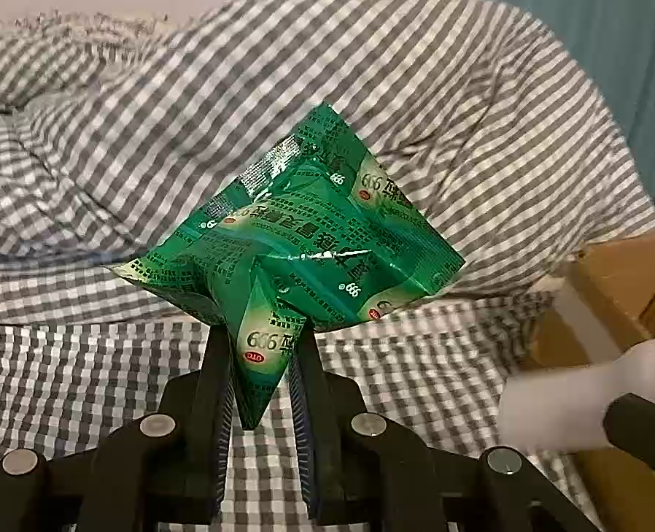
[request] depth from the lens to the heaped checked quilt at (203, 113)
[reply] 327 mm
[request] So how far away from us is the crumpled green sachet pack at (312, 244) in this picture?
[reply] 106 mm
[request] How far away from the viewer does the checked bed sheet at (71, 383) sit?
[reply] 348 mm
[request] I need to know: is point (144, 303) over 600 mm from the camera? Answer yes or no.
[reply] no
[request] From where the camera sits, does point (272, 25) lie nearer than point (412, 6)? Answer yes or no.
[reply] yes
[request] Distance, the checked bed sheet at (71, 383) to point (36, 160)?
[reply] 206 mm
